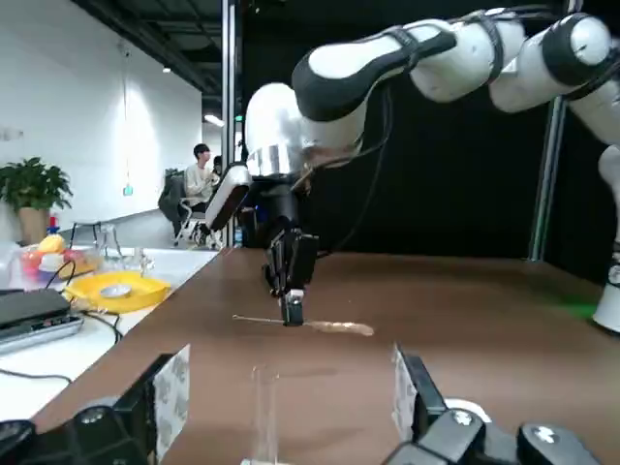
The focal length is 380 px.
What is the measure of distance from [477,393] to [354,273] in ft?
2.081

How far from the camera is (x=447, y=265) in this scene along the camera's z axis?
1.268 meters

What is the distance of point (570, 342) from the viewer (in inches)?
27.76

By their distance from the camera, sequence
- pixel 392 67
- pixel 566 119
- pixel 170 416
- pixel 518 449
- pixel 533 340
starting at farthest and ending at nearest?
pixel 566 119
pixel 533 340
pixel 392 67
pixel 170 416
pixel 518 449

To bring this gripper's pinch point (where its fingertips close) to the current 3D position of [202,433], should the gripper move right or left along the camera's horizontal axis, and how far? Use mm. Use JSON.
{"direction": "left", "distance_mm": 118}

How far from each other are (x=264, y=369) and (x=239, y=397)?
0.077m

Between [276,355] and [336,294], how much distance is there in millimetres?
344

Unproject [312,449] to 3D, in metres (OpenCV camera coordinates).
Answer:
(0.001, 0.235, 0.414)

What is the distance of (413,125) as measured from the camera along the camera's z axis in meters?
1.328

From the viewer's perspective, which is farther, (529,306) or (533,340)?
(529,306)

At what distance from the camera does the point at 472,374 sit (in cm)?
58.3

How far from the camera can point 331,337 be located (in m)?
0.700

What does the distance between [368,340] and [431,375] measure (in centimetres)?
14.2

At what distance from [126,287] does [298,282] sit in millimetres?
558

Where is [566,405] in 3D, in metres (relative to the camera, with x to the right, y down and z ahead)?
(0.349, 0.230, 0.511)

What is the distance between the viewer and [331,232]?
1.418 metres

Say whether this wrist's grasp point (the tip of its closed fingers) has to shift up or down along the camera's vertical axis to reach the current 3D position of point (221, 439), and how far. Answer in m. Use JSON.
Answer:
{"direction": "down", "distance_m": 0.179}

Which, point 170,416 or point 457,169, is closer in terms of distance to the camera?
point 170,416

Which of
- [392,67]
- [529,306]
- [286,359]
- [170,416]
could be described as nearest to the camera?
[170,416]

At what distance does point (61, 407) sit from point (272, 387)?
267mm

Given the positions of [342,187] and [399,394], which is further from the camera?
[342,187]

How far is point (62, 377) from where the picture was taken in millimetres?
537

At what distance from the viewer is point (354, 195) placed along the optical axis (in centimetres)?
138.6

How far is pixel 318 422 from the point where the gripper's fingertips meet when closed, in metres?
0.352

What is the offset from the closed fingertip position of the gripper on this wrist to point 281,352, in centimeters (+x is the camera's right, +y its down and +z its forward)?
(-4.3, 14.3, 48.2)

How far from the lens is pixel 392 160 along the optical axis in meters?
1.355

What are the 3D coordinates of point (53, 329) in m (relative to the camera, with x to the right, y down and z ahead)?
(-0.454, 0.162, 0.655)
